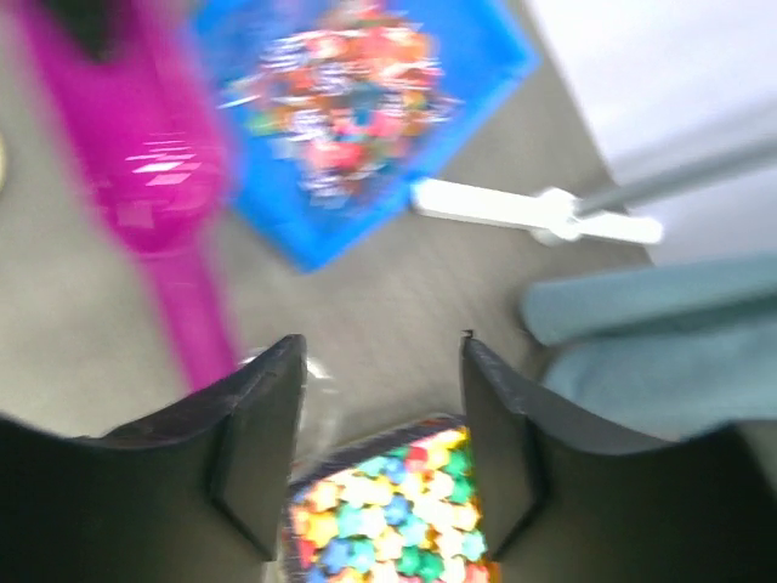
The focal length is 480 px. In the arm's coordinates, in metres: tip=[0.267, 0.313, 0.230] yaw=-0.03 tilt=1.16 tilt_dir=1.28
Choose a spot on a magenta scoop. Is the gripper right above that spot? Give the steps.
Magenta scoop: at (117, 72)
Going straight down, the gripper lands at: (227, 372)
Gap right in the image: about -0.083 m
Gap up in the image: about 0.093 m
Image right, in the arm's axes = (cos(yaw), sin(yaw)) = (cos(-0.03), sin(-0.03)) = (1.000, -0.030)
Image up, in the arm's axes = (-sin(yaw), cos(yaw)) = (0.030, 1.000)
Move = gap right * image right + gap up * image up = -0.083 * (1.000, -0.030) + 0.093 * (0.030, 1.000) = (-0.080, 0.095) m
New position = tip + move = (0.267, 0.313) + (-0.080, 0.095) = (0.187, 0.408) m
Distance to move = sqrt((-0.080)^2 + 0.095^2) = 0.124 m
Lined up (within 0.02 m)? 0.124 >= 0.02, so no
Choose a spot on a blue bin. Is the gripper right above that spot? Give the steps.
Blue bin: at (487, 55)
Going straight down, the gripper lands at: (227, 372)
Gap right in the image: about 0.164 m
Gap up in the image: about 0.255 m
Image right, in the arm's axes = (cos(yaw), sin(yaw)) = (cos(-0.03), sin(-0.03)) = (1.000, -0.030)
Image up, in the arm's axes = (-sin(yaw), cos(yaw)) = (0.030, 1.000)
Move = gap right * image right + gap up * image up = 0.164 * (1.000, -0.030) + 0.255 * (0.030, 1.000) = (0.172, 0.250) m
New position = tip + move = (0.267, 0.313) + (0.172, 0.250) = (0.439, 0.563) m
Distance to move = sqrt(0.172^2 + 0.250^2) = 0.303 m
Lined up (within 0.02 m)? 0.303 >= 0.02, so no
